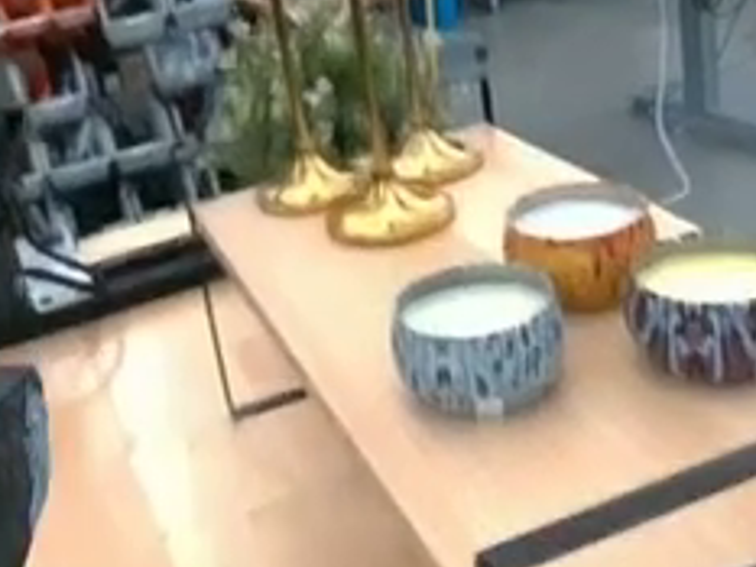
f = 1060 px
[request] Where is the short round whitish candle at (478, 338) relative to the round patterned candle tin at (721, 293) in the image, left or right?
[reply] left
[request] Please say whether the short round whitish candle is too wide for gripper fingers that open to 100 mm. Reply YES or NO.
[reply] NO
